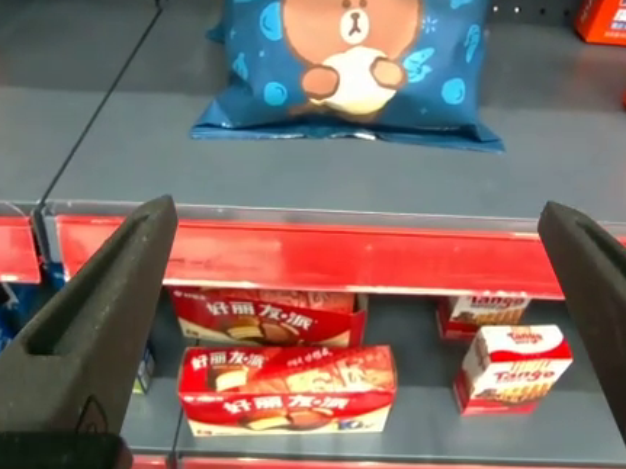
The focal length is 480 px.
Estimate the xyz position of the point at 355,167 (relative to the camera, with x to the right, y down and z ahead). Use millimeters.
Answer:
(27, -43, 304)

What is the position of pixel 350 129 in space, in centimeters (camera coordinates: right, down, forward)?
(2.6, -7.3, 32.7)

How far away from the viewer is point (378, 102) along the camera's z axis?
0.30 meters

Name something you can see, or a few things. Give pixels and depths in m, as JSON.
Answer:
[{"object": "bear-printed bag", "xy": [352, 47], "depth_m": 0.288}]

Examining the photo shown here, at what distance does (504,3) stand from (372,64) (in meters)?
0.26

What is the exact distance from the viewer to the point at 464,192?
288 mm

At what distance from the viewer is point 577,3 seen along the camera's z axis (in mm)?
457

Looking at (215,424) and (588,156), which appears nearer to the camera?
(588,156)

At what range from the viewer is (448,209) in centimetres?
27.6

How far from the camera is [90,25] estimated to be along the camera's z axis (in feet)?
1.43

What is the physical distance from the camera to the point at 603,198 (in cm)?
28.9

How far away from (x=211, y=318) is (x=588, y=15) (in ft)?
1.79

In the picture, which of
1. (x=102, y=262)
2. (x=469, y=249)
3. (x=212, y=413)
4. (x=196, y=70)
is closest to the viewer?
(x=102, y=262)

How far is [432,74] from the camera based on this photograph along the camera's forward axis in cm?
29.6

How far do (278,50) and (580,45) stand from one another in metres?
0.32

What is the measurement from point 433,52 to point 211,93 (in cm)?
16.9

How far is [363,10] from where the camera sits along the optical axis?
0.28 m

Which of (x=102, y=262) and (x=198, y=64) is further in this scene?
(x=198, y=64)
